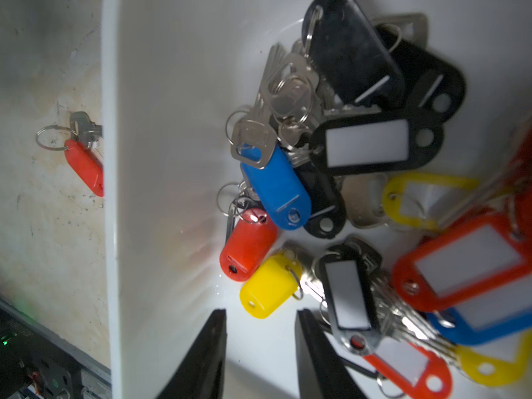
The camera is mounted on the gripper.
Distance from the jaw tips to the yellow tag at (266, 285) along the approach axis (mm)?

About 25 millimetres, forward only.

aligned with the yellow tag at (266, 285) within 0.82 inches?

yes

